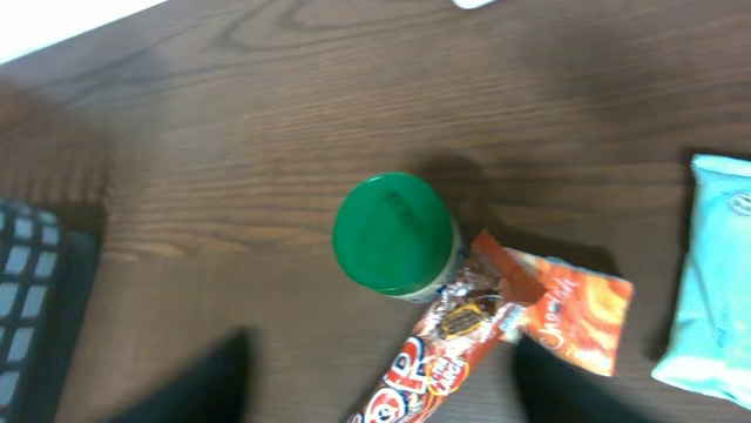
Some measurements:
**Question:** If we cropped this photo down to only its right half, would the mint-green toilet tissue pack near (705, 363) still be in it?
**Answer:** yes

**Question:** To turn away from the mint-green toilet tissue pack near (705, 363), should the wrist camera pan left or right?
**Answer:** left

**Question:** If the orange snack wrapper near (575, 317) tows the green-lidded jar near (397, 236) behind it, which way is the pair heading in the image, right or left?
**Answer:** right

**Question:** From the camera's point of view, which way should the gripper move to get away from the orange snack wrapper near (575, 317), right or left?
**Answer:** left

